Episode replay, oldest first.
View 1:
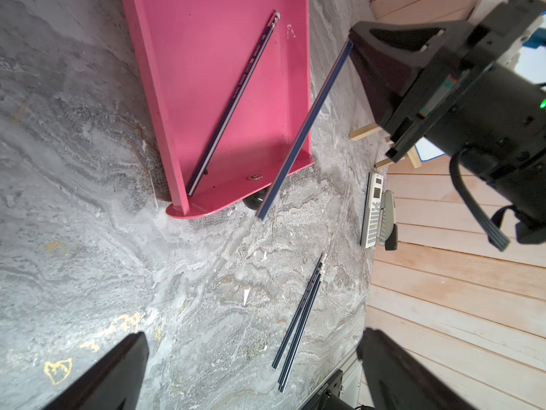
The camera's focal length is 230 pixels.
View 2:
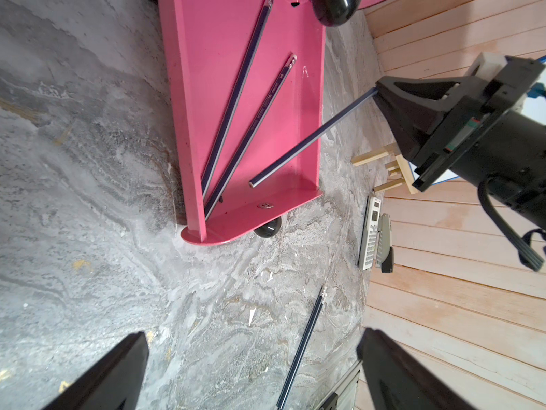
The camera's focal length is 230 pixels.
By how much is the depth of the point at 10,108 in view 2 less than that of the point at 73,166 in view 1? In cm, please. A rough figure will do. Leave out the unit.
3
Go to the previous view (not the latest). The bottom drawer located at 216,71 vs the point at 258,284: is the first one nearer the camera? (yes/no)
Yes.
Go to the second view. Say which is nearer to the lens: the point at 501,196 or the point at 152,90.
point at 152,90
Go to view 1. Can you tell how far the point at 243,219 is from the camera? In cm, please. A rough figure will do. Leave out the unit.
25
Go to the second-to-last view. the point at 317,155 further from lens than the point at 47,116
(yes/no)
Yes.
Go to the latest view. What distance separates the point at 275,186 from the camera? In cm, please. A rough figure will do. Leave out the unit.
26
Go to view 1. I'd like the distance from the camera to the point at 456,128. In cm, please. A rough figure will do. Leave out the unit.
16
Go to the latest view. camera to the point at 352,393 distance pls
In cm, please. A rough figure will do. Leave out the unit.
66
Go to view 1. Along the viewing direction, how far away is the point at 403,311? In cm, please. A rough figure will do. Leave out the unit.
68
